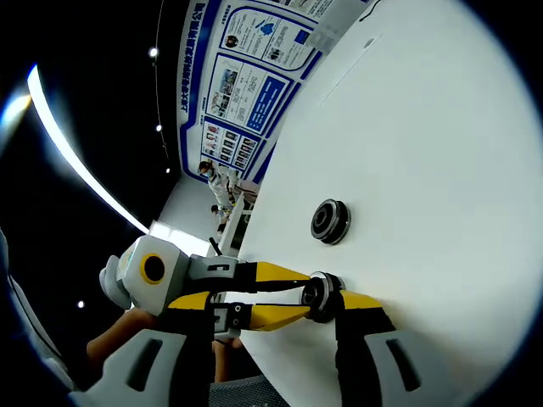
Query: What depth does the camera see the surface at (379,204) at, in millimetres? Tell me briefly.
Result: The depth of the surface at (379,204) is 127 millimetres.
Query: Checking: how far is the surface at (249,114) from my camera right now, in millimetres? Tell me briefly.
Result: From where the picture was taken, the surface at (249,114) is about 2385 millimetres away.
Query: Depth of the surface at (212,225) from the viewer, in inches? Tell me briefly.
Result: Along the camera's viewing axis, the surface at (212,225) is 160.7 inches out.
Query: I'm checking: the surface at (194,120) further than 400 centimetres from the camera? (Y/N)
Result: N
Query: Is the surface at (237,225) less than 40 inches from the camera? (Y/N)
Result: N
